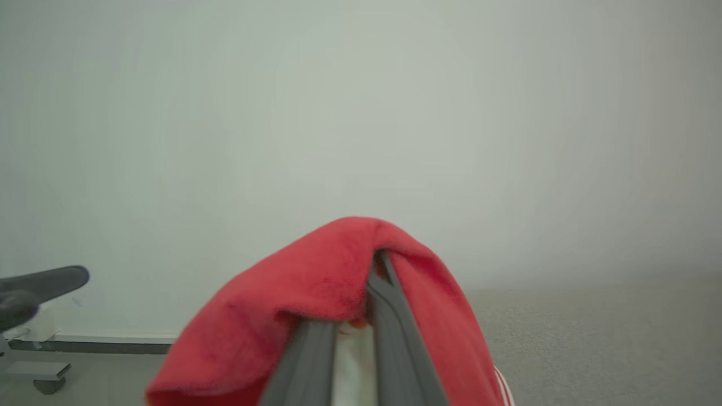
Determine whether the spot at pixel 564,272 is located at a distance greater than 100 centimetres from the camera. Write 1 for yes and 0 for no. Answer: 0
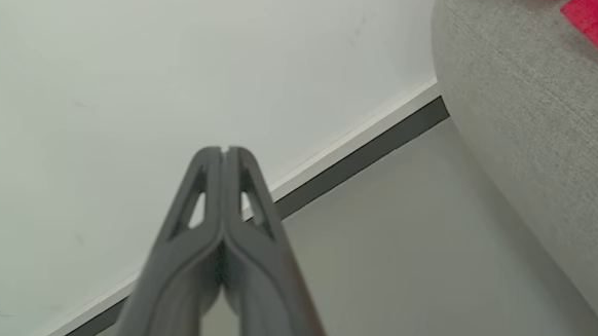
Determine whether the spot at pixel 577,71 is located at a distance greater than 40 centimetres from the camera. Write 1 for yes and 0 for no. Answer: 0
